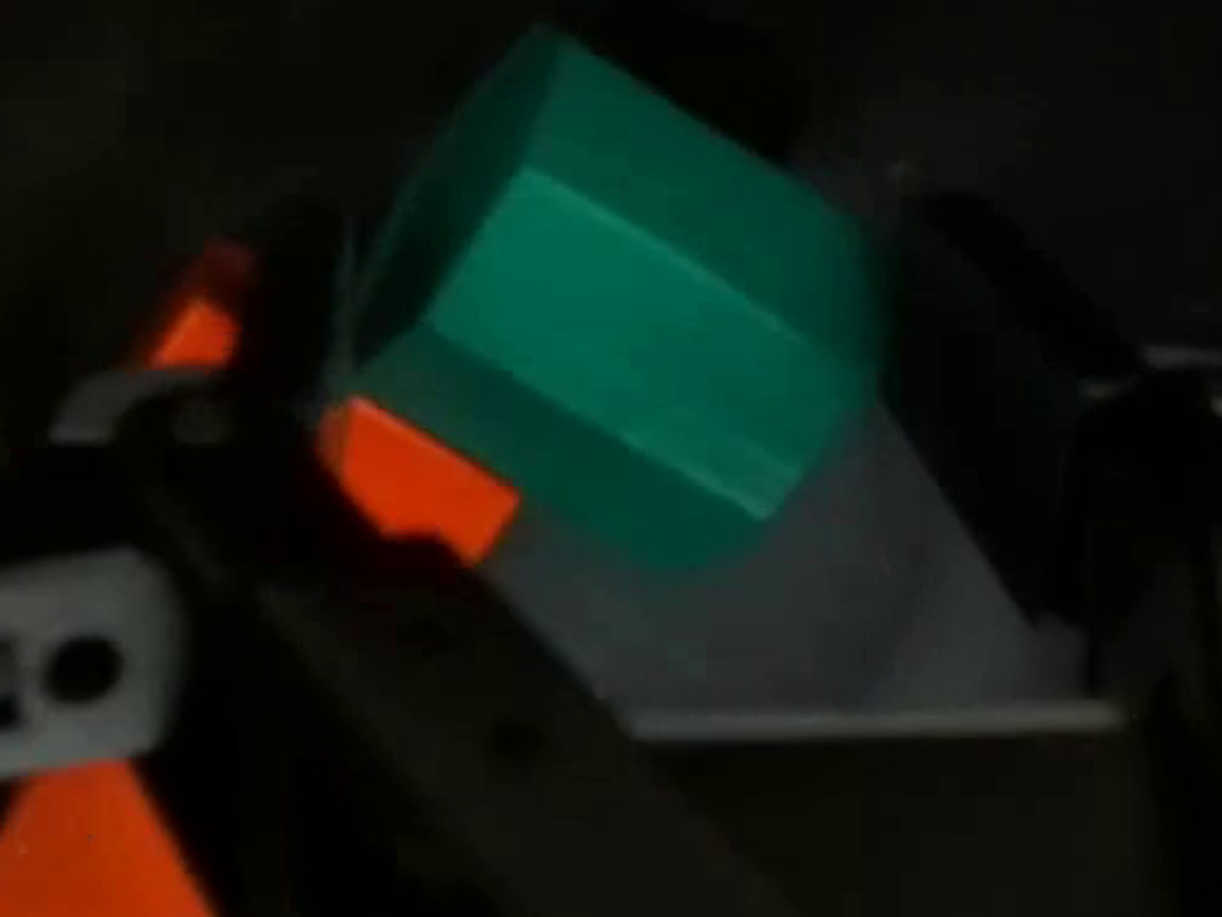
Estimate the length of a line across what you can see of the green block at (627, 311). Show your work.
Actual span ≈ 3.7 cm
Opposite edges: (515, 488), (734, 146)
Span in the image = √((734 − 515)² + (488 − 146)²) = 406 px
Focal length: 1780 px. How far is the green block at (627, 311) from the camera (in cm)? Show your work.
Depth = focal length × actual span / span in the image = 1780 × 3.7 / 406 = 16.2 cm
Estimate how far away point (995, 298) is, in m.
0.151
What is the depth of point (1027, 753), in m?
0.093
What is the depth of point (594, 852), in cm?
7.5
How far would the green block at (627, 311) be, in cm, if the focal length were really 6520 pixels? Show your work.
Depth = focal length × actual span / span in the image = 6520 × 3.7 / 406 = 59.4 cm
